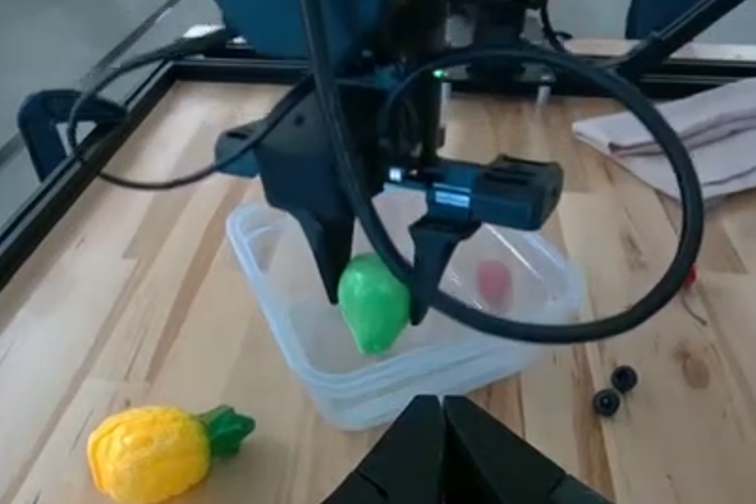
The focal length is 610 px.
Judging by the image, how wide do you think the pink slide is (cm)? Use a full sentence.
I can't answer that: there isn't a pink slide in the photo.
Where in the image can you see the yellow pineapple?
(157, 454)
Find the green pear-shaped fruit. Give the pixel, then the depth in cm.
(375, 303), 31.9 centimetres
